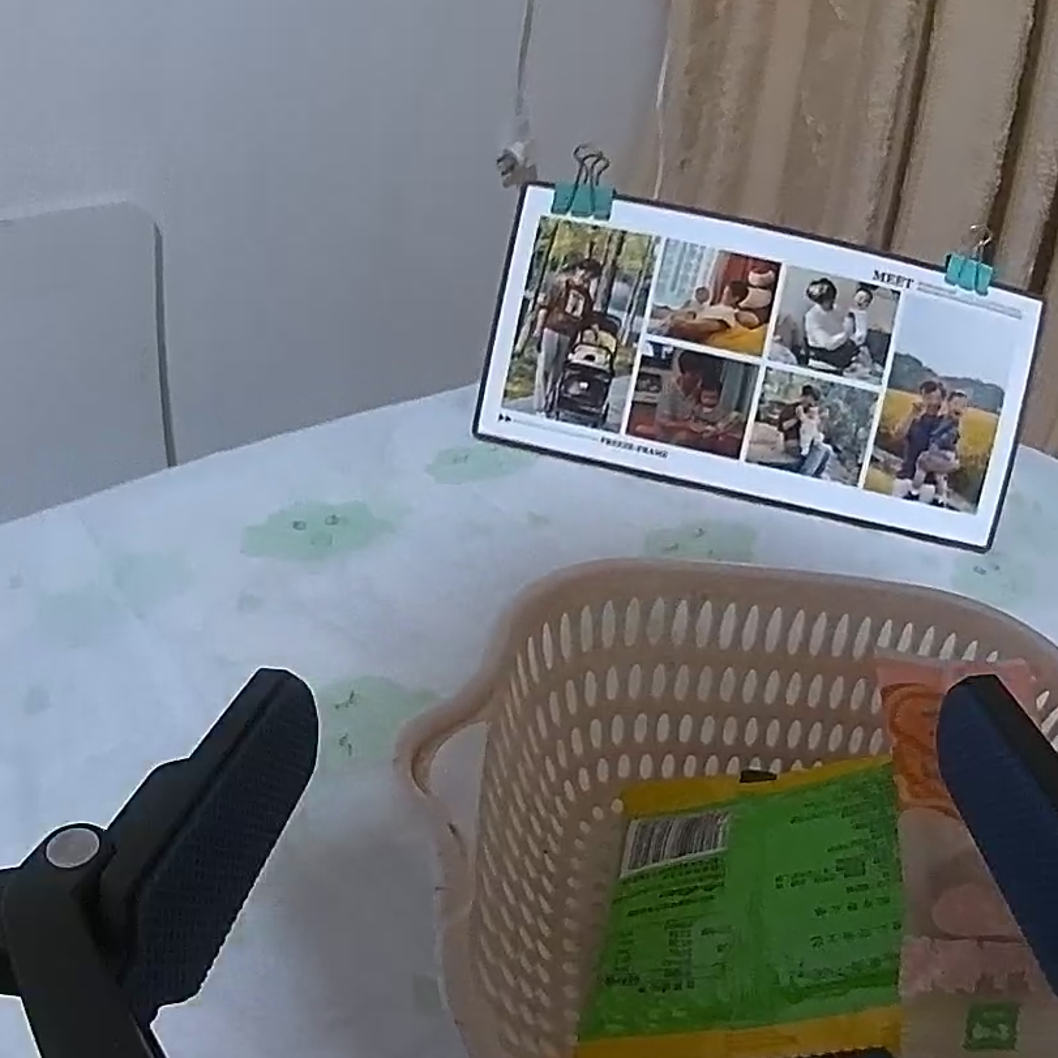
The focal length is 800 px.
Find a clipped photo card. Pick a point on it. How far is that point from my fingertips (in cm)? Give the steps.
Where the fingertips would meet: at (622, 659), depth ≈ 13.1 cm
Clipped photo card: at (748, 360), depth ≈ 41.3 cm
Forward = object depth − fingertip depth = 41.3 − 13.1 = 28.2 cm
Right of the fingertips ≈ 6.5 cm
Down from the fingertips ≈ -8.2 cm
Total distance = √(forward² + right² + down²) = √(28.2² + 6.5² + (-8.2)²) = 30.1 cm
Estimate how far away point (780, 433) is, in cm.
41.5
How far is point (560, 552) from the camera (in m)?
0.35
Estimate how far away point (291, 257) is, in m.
0.82
